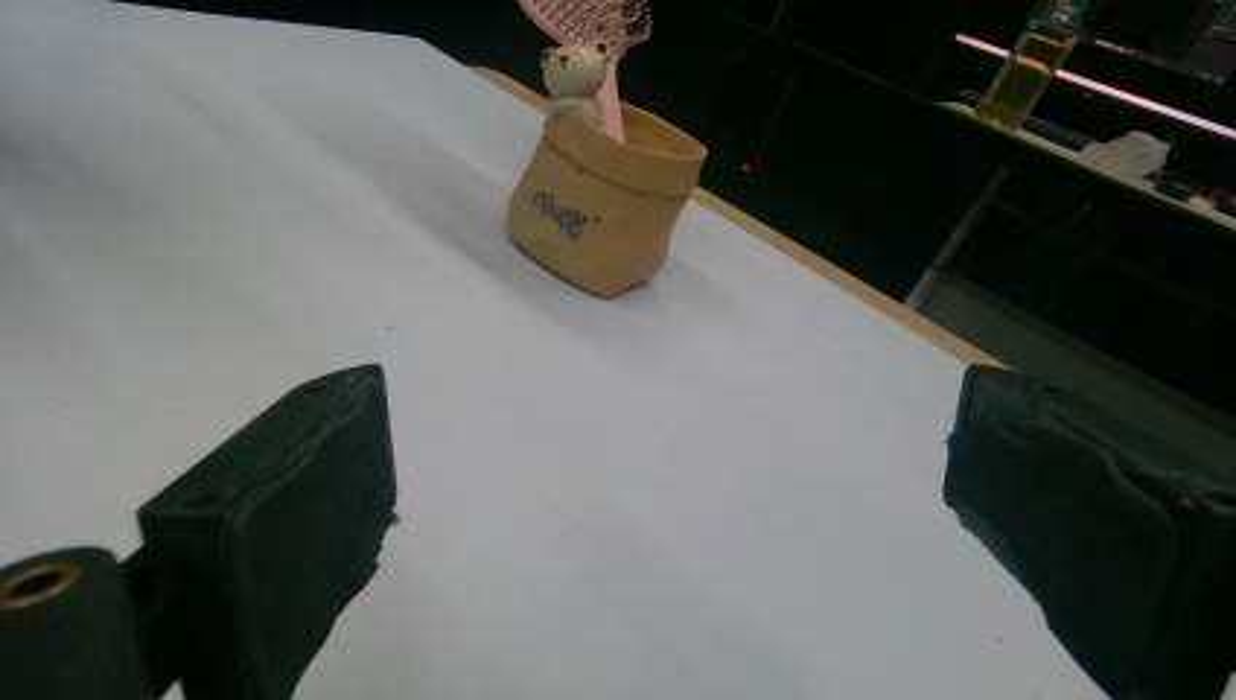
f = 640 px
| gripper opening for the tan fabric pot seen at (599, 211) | 7.4 centimetres |
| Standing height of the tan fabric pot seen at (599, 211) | 7.5 centimetres |
